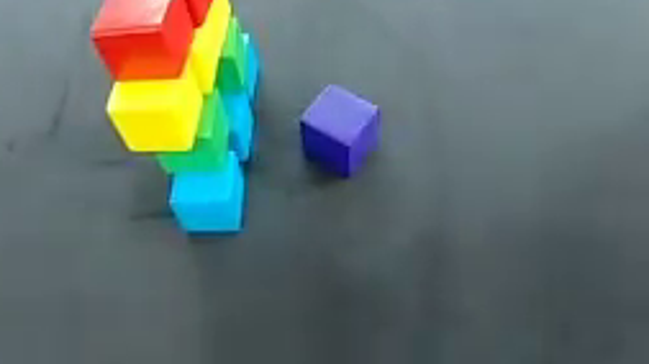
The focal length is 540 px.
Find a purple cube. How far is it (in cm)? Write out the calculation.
Pixel: (337, 124)
Opposite edges: (319, 162), (358, 99)
Apparent size = √((358 - 319)² + (162 - 99)²) = 74 px
True size ≈ 3.9 cm
Distance = focal length × true size / apparent size = 540 × 3.9 / 74 = 28.5 cm
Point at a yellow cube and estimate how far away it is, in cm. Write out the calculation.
Pixel: (155, 116)
Opposite edges: (113, 124), (201, 108)
Apparent size = √((201 - 113)² + (124 - 108)²) = 89 px
True size ≈ 3.8 cm
Distance = focal length × true size / apparent size = 540 × 3.8 / 89 = 23.1 cm
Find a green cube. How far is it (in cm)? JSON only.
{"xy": [206, 155], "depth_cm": 24.7}
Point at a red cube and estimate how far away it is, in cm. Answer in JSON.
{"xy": [142, 26], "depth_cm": 19.2}
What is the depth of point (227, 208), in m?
0.260
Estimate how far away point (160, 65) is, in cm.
20.6
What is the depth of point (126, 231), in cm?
28.9
